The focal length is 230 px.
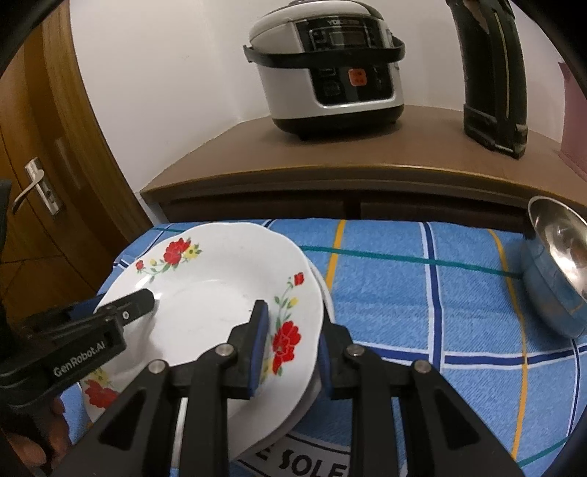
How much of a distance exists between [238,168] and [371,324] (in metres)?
0.232

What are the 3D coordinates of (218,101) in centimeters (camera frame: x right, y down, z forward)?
(-18.6, -40.9, 49.6)

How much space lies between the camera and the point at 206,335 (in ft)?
0.472

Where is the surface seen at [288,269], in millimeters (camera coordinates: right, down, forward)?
(1, 11, 135)

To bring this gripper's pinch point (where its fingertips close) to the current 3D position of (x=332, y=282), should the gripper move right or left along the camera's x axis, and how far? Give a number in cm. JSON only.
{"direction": "right", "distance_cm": 3.3}

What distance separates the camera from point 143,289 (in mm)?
150

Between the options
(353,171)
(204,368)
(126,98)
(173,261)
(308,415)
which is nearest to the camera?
(204,368)

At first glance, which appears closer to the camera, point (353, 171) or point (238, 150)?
point (353, 171)

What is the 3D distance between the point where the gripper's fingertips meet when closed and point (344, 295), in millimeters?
46

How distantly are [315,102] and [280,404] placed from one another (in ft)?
0.919

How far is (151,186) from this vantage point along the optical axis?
1.129ft

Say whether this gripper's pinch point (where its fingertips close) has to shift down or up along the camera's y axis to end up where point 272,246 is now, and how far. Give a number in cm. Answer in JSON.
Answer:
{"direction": "up", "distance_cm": 3.9}

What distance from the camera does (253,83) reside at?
49.8 centimetres

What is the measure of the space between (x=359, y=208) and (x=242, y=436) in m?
0.228

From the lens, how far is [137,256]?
0.845 ft

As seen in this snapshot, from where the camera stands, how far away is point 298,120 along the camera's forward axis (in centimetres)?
25.2

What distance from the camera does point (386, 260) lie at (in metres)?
0.164

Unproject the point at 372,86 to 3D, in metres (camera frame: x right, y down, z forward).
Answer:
(0.102, -0.195, 0.199)

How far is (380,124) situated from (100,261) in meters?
0.665

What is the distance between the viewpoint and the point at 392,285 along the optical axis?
0.480ft

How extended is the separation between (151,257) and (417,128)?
0.376 m

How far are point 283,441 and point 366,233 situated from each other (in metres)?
0.172

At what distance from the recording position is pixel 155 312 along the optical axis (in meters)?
0.163

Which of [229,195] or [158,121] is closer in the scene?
[229,195]

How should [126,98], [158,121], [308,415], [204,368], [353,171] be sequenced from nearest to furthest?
[204,368]
[308,415]
[353,171]
[126,98]
[158,121]

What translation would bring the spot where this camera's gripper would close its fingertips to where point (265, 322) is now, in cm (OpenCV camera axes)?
(-1.2, -0.1, -2.2)
